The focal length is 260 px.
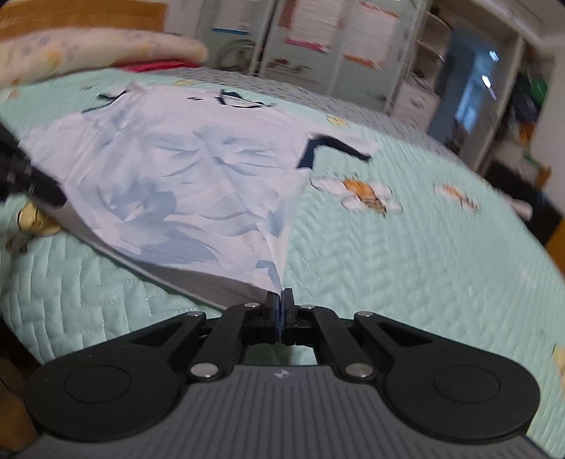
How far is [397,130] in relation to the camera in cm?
110.5

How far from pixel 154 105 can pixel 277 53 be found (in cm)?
218.4

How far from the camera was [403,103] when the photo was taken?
208.5 cm

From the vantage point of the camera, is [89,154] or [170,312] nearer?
[170,312]

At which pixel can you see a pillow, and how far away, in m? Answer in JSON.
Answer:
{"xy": [99, 49], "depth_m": 0.741}

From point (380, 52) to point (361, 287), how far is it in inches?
100.62

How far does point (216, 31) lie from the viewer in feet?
6.80

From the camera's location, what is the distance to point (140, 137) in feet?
1.04

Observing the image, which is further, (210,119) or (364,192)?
(210,119)

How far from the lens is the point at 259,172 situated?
0.31 metres

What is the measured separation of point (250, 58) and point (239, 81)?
4.652 ft

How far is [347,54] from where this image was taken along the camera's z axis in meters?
1.99

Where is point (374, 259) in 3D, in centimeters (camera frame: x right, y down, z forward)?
(8.4, 2.5, 23.3)

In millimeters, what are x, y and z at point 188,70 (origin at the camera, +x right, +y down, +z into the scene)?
(-571, -968, 1292)

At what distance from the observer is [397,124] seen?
1296 mm

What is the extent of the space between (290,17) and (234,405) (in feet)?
9.04

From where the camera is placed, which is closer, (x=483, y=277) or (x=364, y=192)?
(x=483, y=277)

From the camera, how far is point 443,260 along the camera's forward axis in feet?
0.88
